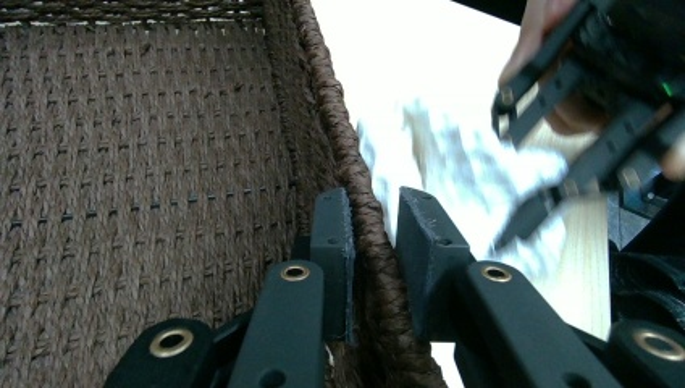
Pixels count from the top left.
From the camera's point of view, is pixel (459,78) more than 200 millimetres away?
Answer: Yes.
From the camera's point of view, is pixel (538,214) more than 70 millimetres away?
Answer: Yes.
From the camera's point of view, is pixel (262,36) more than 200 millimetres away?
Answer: Yes.
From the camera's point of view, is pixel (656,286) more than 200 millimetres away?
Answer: Yes.
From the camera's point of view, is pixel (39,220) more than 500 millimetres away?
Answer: No.
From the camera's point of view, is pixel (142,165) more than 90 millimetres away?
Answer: Yes.
